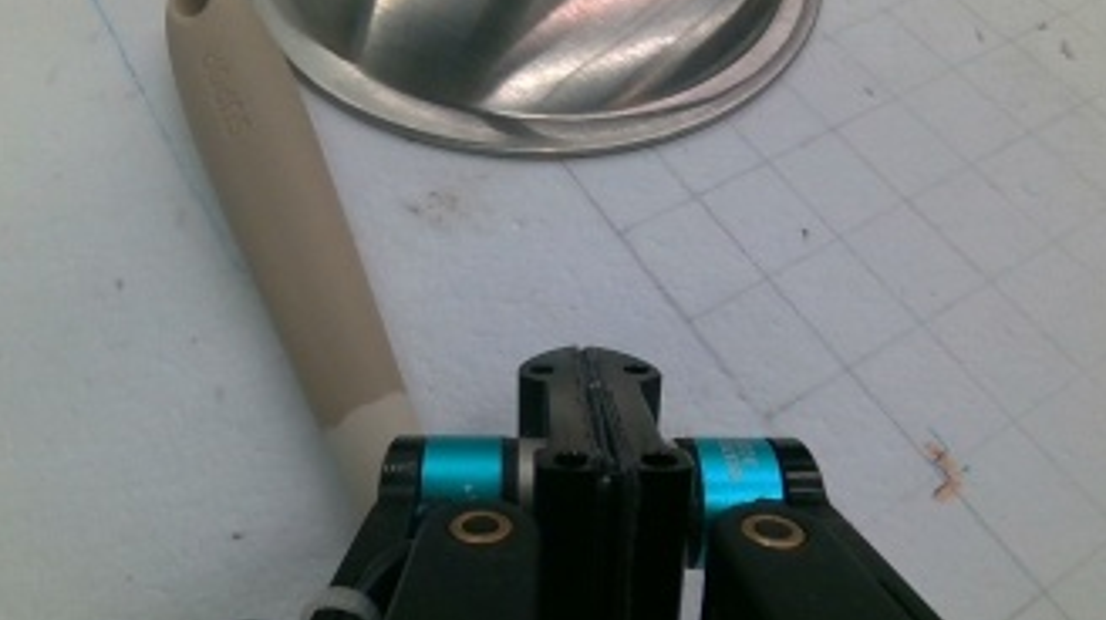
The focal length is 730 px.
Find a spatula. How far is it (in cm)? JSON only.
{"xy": [278, 240], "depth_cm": 13.3}
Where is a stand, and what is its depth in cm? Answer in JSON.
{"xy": [541, 58], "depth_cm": 16.5}
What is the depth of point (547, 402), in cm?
8.8
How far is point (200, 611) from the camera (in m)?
0.116
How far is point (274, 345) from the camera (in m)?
0.137
